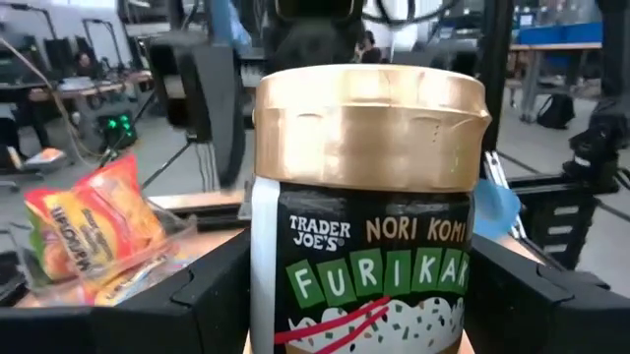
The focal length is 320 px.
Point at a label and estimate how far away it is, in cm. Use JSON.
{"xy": [372, 246], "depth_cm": 6.7}
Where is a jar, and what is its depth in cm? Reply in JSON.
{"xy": [370, 129], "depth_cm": 6.6}
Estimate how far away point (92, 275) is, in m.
0.36
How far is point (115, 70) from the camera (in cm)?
456.9
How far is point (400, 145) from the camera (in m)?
0.07
